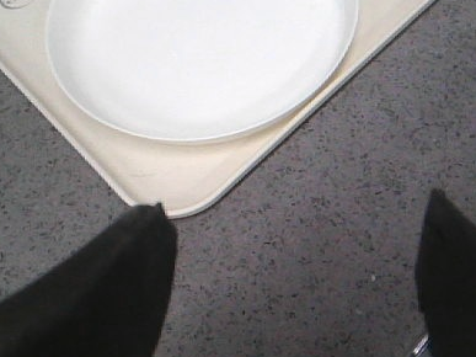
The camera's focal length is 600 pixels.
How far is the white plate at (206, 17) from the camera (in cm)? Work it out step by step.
True size ≈ 18.1 cm
Edge pixels: (48, 20), (356, 20)
Size in the image = 356 - 48 = 308 px
Depth = focal length * true size / size in the image = 600 * 18.1 / 308 = 35.3 cm
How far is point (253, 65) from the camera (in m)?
0.350
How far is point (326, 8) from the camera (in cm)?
36.5
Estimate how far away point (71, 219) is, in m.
0.312
